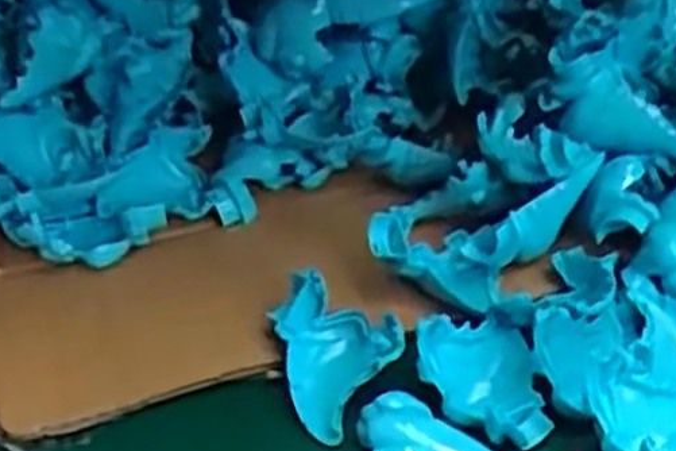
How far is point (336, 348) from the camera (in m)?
0.435
